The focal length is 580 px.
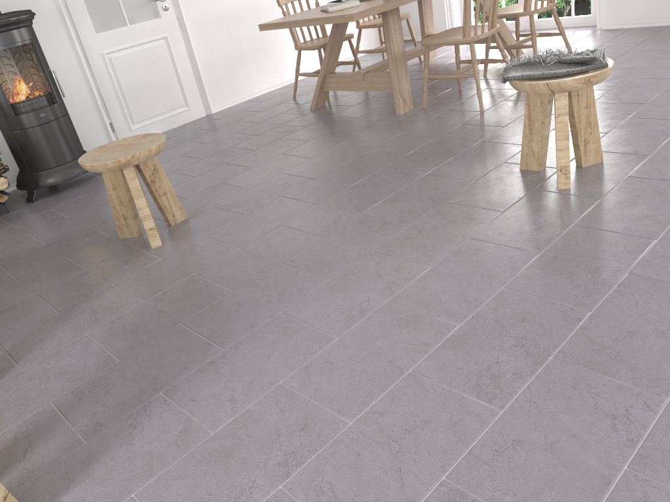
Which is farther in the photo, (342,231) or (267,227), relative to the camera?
(267,227)

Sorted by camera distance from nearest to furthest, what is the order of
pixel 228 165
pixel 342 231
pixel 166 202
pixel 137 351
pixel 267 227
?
pixel 137 351, pixel 342 231, pixel 267 227, pixel 166 202, pixel 228 165

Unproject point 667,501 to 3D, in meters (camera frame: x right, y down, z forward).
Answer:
(0.68, 0.51, 1.18)

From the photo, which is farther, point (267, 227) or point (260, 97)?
point (260, 97)

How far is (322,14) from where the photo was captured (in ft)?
13.1

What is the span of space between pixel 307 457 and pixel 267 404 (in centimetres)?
26

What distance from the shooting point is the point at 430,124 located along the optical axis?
12.4 feet

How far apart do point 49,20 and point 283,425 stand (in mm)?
4116

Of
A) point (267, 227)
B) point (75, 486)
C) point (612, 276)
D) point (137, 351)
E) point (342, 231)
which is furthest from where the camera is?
point (267, 227)

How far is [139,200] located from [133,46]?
2.64 metres

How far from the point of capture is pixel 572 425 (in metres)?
1.40

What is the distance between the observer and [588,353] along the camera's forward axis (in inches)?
63.2

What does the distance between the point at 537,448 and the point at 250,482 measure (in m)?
0.70

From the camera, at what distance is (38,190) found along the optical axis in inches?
170

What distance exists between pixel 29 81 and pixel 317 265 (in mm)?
2722

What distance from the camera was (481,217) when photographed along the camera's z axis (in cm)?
247

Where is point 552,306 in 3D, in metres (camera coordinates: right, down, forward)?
(0.68, 0.17, 1.83)

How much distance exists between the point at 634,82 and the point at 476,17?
110 centimetres

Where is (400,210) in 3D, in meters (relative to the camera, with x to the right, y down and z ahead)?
(0.31, -0.19, 2.70)

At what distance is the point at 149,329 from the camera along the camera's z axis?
220cm

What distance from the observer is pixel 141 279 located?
260 cm

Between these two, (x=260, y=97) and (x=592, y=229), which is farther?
(x=260, y=97)

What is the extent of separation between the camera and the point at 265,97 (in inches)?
223
